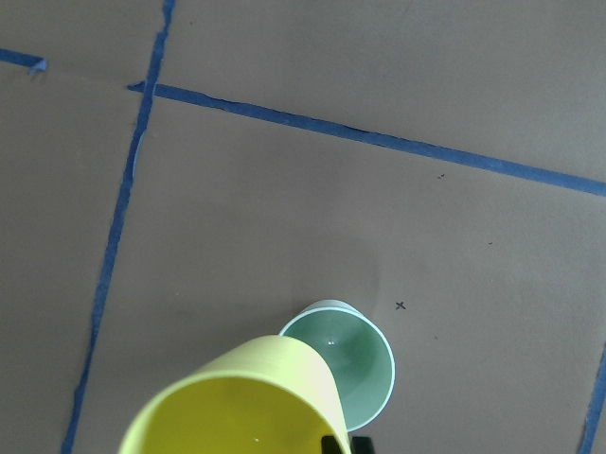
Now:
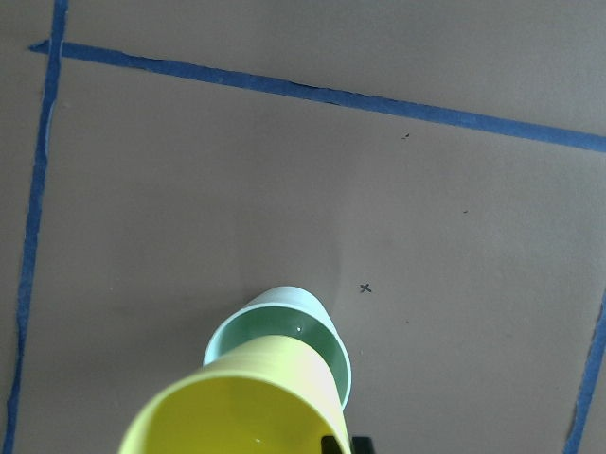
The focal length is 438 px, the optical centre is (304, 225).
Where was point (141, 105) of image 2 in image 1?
[217, 138]
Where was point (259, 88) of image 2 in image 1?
[318, 129]
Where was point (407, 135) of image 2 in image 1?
[442, 175]
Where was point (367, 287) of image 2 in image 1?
[402, 304]
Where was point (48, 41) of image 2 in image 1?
[144, 82]
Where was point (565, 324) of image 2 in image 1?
[577, 348]
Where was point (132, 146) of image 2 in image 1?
[206, 172]
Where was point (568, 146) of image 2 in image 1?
[581, 191]
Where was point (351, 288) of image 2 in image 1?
[388, 305]
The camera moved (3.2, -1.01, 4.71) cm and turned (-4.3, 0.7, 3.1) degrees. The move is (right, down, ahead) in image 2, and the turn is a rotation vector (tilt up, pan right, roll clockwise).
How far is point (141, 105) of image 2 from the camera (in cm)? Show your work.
In image 1: (217, 138)
Lens distortion: small
Corrected for the turn = (217, 138) rotated by (4.3, -0.7, -3.1) degrees = (204, 108)
Disparity in x = 204 - 141 = 63 px
Pixels from centre = 204 - 304 = -100 px
Depth = (focal length · move right - pixels from centre · move ahead) / disparity = (438 · 3.2 - (-100) · 4.71) / 63 = (1401.6 - (-471)) / 63 = 1872.6 / 63 = 29.7 cm
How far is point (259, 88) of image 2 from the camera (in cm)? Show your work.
In image 1: (318, 129)
Lens distortion: small
Corrected for the turn = (318, 129) rotated by (4.3, -0.7, -3.1) degrees = (307, 93)
Disparity in x = 307 - 259 = 48 px
Pixels from centre = 307 - 304 = 3 px
Depth = (focal length · move right - pixels from centre · move ahead) / disparity = (438 · 3.2 - 3 · 4.71) / 48 = (1401.6 - 14.13) / 48 = 1387.47 / 48 = 28.9 cm
